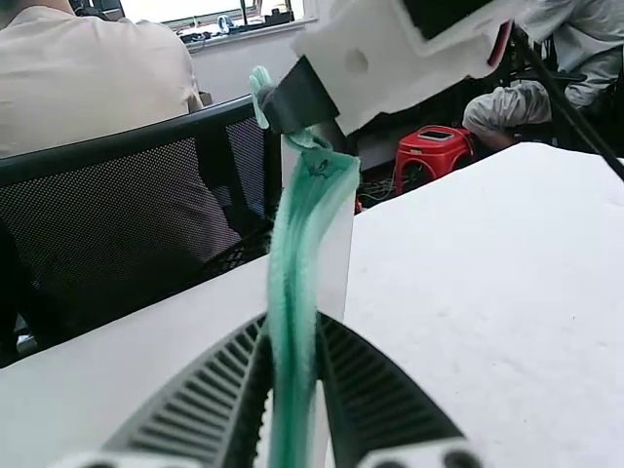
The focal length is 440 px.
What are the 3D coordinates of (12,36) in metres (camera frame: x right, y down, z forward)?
(-0.473, -0.316, 0.688)

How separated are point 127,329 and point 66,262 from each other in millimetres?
231

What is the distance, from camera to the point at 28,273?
25.48 inches

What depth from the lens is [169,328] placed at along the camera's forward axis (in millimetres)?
474

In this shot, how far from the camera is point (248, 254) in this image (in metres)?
0.781

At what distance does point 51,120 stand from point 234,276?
16.75 inches

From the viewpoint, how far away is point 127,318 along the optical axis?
0.514 metres

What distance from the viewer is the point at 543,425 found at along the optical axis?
27.5 centimetres

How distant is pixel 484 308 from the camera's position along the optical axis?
376 millimetres

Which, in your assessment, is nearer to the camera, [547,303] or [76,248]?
[547,303]

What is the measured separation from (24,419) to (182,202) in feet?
1.171

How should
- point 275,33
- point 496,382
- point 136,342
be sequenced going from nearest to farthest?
point 496,382 < point 136,342 < point 275,33

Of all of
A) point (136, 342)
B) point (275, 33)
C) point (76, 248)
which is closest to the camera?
point (136, 342)

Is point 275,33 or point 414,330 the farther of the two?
point 275,33

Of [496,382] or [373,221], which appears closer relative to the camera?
[496,382]

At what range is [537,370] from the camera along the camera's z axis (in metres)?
0.311

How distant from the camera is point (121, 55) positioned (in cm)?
74.8

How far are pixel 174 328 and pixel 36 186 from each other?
11.26 inches

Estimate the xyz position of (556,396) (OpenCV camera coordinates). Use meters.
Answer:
(0.159, 0.104, 0.290)

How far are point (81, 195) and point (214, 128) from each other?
0.203 meters

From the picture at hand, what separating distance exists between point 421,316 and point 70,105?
2.097 ft

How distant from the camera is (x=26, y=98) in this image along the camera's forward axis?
0.679m

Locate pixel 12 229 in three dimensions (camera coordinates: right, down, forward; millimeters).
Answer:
(-410, -11, 601)
